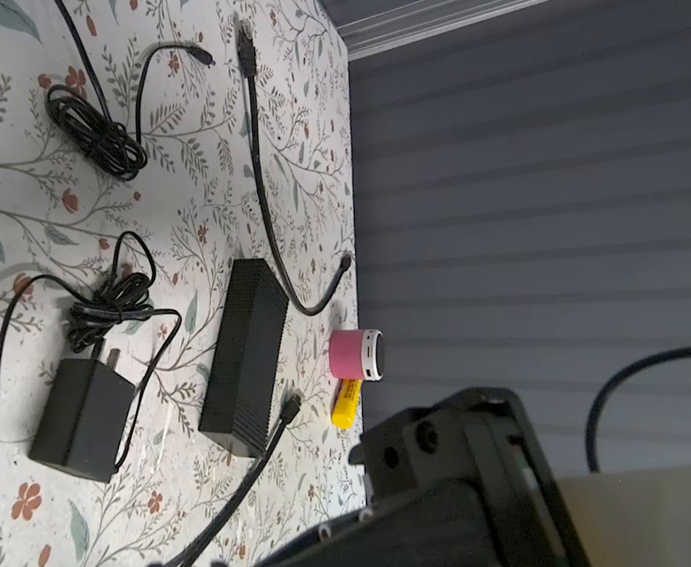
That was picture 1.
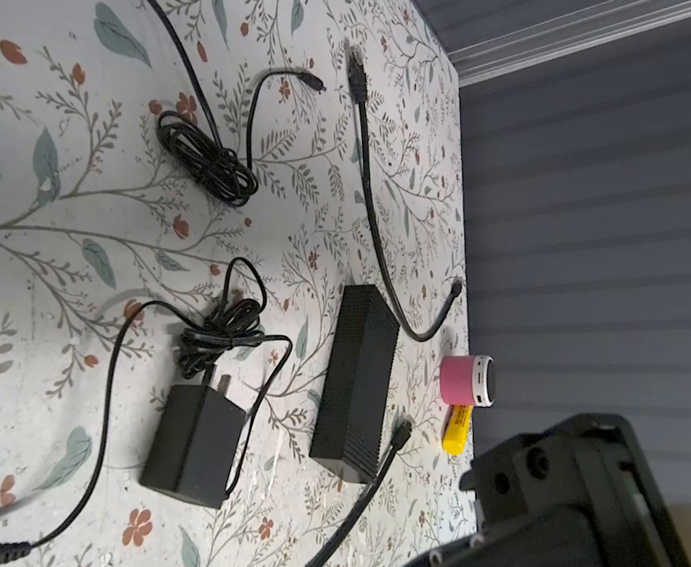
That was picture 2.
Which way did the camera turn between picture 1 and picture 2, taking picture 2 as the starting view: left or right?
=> right
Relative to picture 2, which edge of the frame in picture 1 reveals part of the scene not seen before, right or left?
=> right
